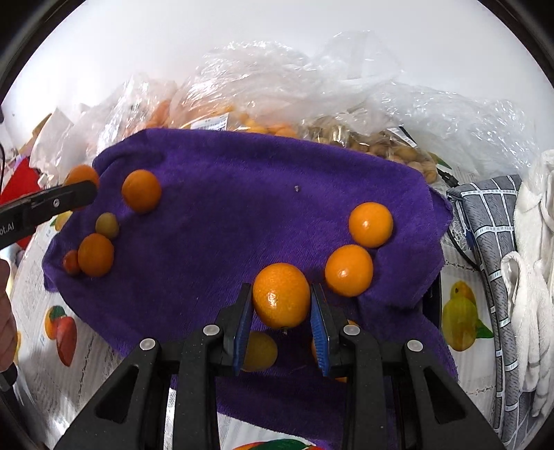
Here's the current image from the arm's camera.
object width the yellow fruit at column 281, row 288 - 3 cm
